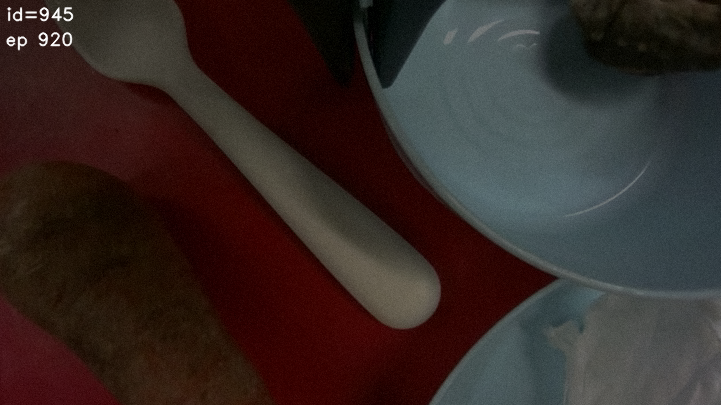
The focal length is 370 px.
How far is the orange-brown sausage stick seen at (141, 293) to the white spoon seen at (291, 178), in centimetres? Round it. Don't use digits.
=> five centimetres
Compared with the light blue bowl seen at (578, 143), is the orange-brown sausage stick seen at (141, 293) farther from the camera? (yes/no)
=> no
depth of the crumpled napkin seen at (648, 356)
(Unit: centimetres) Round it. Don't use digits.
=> nine centimetres
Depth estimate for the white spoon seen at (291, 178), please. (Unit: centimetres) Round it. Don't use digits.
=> eleven centimetres
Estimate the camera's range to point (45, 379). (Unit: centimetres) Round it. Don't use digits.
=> eleven centimetres
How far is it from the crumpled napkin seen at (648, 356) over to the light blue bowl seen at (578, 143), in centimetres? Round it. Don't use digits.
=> six centimetres
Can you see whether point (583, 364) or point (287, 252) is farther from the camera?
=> point (287, 252)
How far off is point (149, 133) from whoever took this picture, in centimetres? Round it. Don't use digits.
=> twelve centimetres
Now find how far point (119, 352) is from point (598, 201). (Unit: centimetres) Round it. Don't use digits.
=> twelve centimetres
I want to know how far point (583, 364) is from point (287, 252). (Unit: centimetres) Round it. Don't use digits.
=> eight centimetres
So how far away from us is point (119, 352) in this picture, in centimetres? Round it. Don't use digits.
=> eight centimetres
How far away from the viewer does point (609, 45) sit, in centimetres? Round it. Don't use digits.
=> ten centimetres
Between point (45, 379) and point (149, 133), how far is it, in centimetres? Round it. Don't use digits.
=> eight centimetres
